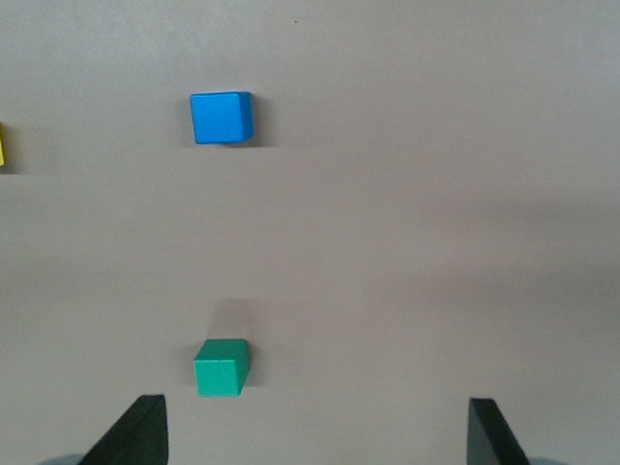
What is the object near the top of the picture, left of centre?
A blue block
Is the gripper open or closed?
The gripper is open.
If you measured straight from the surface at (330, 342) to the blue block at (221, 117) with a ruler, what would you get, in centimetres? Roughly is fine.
Approx. 30 centimetres
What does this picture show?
A view from above of a few coloured blocks spread out on a plain greyish surface, with two dark gripper fingers at the bottom edge.
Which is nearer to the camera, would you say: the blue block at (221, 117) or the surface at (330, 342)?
The blue block at (221, 117)
